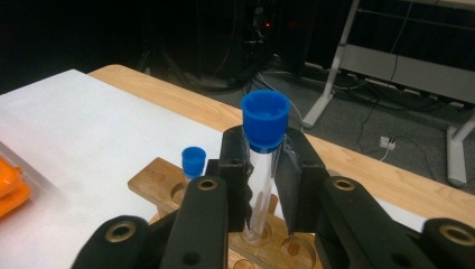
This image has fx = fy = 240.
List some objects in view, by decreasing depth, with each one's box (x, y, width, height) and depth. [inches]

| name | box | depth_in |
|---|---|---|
| white power adapter | [380, 137, 15, 13] | 53.8 |
| wooden test tube rack | [128, 158, 194, 111] | 7.6 |

